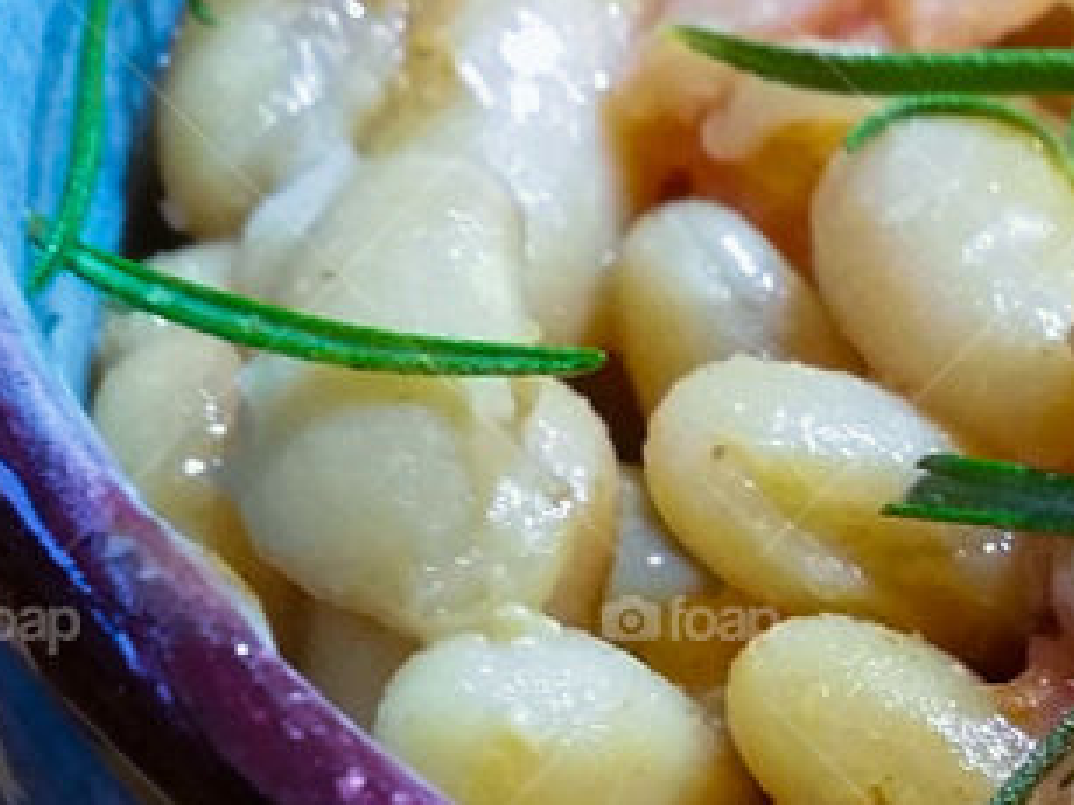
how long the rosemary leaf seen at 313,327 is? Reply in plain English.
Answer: 0.8 inches, roughly.
